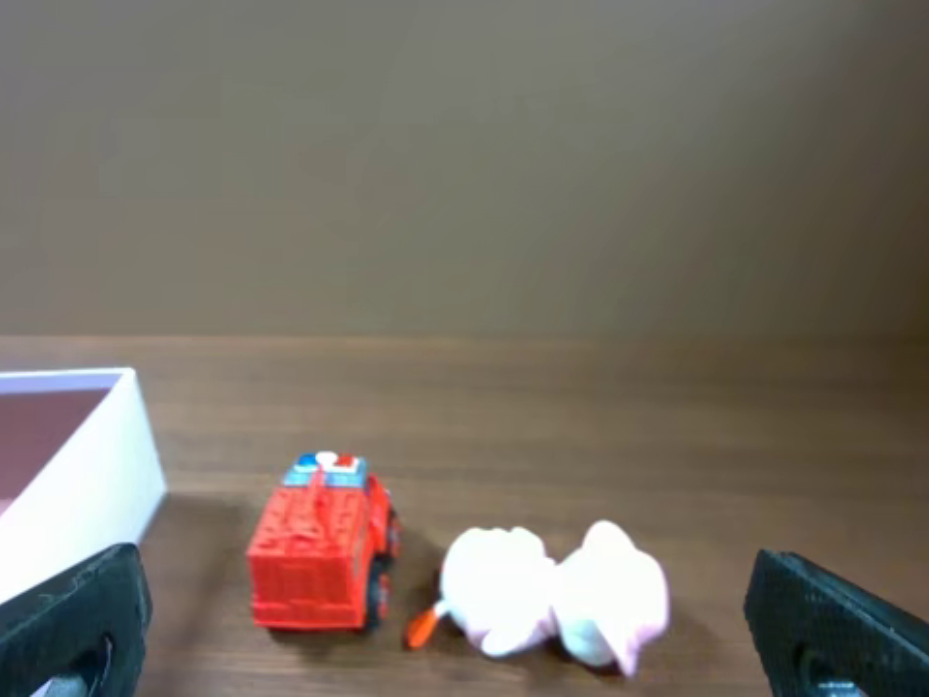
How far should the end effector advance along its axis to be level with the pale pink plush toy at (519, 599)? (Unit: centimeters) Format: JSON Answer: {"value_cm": 14.3}
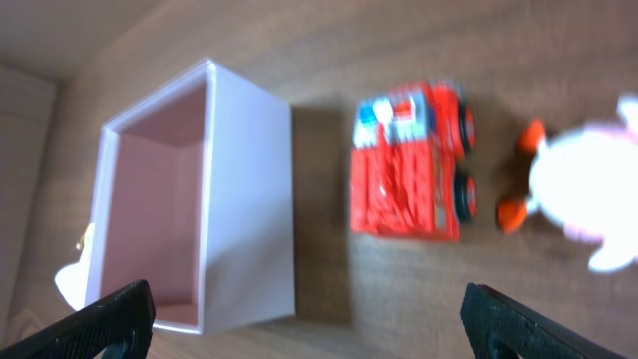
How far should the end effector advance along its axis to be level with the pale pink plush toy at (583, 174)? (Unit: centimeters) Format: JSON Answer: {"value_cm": 5.9}
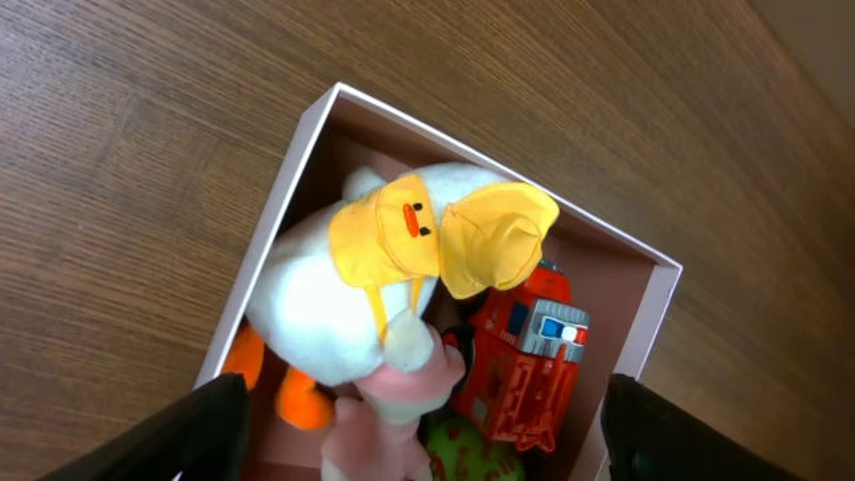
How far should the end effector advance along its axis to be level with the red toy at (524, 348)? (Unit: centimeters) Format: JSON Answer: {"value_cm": 10.0}
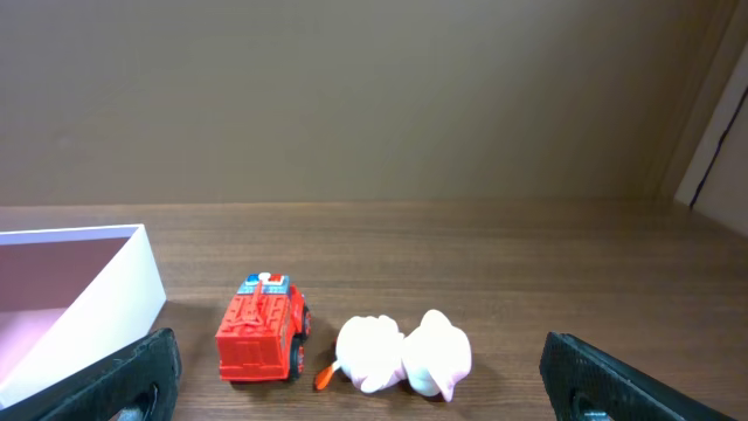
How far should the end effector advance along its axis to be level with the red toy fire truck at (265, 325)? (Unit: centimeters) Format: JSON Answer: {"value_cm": 14.3}
